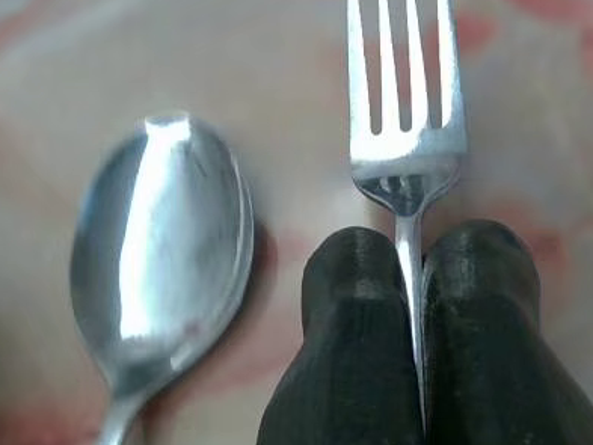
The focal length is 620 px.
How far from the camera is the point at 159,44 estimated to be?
19.9 cm

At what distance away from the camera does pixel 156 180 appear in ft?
0.425

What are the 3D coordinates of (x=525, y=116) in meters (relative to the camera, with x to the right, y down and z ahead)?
(0.057, -0.026, 0.149)

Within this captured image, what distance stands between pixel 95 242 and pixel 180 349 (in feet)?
0.098

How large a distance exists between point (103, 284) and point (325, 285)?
5.3 cm

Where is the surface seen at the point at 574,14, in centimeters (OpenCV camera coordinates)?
(7.9, -6.0, 16.9)

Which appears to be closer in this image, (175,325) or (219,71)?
(175,325)

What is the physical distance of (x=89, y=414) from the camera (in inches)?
5.00

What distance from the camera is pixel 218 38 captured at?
195mm

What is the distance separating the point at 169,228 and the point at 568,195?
0.282ft

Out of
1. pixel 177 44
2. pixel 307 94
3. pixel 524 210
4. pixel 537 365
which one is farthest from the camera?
pixel 177 44

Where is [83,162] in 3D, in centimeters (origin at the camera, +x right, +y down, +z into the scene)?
(-5.6, -1.6, 17.3)

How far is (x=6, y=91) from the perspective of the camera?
0.201m

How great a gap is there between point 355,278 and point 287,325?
0.140 feet

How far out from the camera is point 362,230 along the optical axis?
106 millimetres

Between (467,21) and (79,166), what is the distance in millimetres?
116

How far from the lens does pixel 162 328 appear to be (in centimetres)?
11.8

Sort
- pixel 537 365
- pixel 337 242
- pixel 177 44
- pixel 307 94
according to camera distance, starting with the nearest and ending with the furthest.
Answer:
1. pixel 537 365
2. pixel 337 242
3. pixel 307 94
4. pixel 177 44

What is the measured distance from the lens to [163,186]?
12.9cm

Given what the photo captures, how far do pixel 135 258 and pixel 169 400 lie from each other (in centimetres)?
2.9

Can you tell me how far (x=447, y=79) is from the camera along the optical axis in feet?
0.419

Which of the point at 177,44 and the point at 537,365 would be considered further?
the point at 177,44

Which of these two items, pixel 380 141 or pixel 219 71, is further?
pixel 219 71
